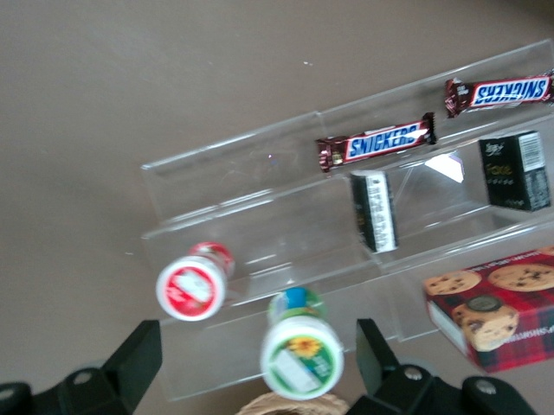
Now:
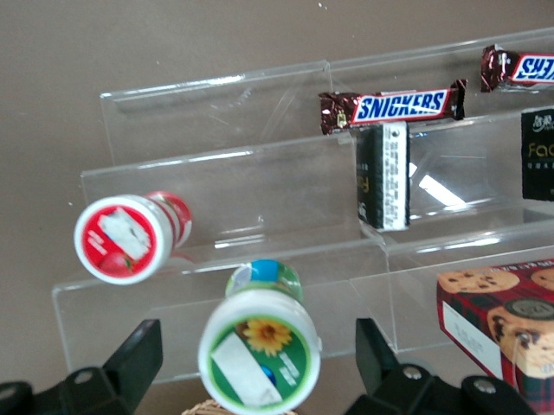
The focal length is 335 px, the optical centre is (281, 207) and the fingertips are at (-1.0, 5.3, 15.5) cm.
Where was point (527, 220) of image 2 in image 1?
[493, 226]
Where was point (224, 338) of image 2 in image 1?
[278, 352]
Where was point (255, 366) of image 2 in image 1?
[300, 367]
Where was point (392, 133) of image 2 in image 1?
[373, 181]
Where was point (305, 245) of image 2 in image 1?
[321, 271]
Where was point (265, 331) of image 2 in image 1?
[303, 345]
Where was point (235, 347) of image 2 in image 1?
[285, 356]
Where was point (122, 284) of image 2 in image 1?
[197, 320]
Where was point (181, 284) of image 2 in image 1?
[234, 312]
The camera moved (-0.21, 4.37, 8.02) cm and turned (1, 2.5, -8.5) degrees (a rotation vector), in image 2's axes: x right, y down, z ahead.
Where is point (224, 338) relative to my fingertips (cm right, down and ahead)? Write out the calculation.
Same point in image 1: (278, 352)
Lens distortion: small
With the camera's turn undone = (278, 352) rotated by (-1, -2.5, 8.5) degrees = (241, 356)
Disparity in y = 356 - 338 = 18 px
Pixels from centre = 356 - 207 = 149 px
Depth = (focal length · move down - pixels from centre · move ahead) / disparity = (335 · 4.37 - 149 · 8.02) / 18 = (1463.95 - 1194.98) / 18 = 268.97 / 18 = 14.9 cm
Right of the camera = (x - centre x) · depth / focal length = (224 - 281) · 14.9 / 335 = -2.5 cm
Down from the camera = (y - centre y) · depth / focal length = (338 - 207) · 14.9 / 335 = 5.8 cm
From the fingertips = (right, down, depth) - fingertips = (-2.5, 5.8, 14.9) - (-1.0, 5.3, 15.5) = (-1.5, 0.5, -0.6) cm
If I closed now, would that point be between the fingertips? yes
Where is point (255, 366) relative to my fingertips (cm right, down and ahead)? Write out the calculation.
Same point in image 1: (300, 367)
Lens distortion: small
With the camera's turn undone = (300, 367) rotated by (-1, -2.5, 8.5) degrees = (261, 374)
Disparity in y = 374 - 366 = 8 px, too small to triangulate
Depth by eye ≈ 14.5 cm
Right of the camera = (x - centre x) · depth / focal length = (255 - 281) · 14.5 / 335 = -1.1 cm
Down from the camera = (y - centre y) · depth / focal length = (366 - 207) · 14.5 / 335 = 6.9 cm
From the fingertips = (right, down, depth) - fingertips = (-1.1, 6.9, 14.5) - (-1.0, 5.3, 15.5) = (-0.1, 1.6, -1.0) cm
If I closed now, would that point be between the fingertips? maybe
